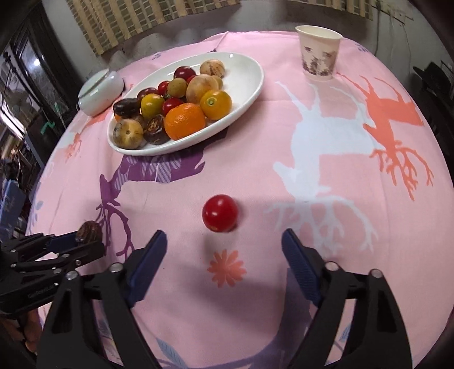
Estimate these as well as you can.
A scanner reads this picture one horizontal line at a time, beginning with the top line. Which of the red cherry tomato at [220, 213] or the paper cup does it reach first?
the paper cup
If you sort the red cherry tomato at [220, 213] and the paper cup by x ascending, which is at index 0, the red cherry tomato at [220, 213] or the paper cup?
the red cherry tomato
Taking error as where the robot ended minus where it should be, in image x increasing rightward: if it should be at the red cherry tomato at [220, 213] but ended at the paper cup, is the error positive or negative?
positive
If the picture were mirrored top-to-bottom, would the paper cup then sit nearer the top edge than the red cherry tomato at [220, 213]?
no
